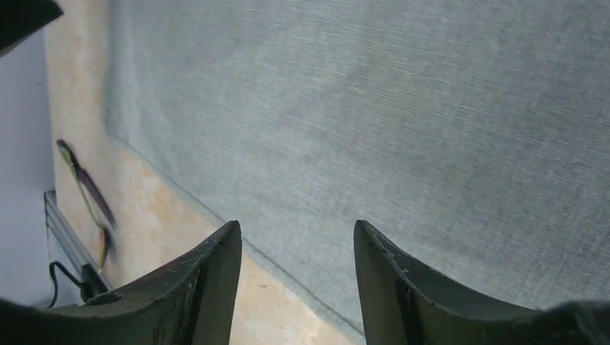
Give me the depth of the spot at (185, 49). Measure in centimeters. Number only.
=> 29.7
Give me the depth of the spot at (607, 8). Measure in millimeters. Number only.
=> 123
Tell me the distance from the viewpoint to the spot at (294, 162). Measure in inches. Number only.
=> 9.2
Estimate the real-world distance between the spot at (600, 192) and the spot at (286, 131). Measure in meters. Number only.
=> 0.162
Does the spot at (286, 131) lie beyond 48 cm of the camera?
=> No
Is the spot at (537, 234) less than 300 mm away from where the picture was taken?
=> Yes
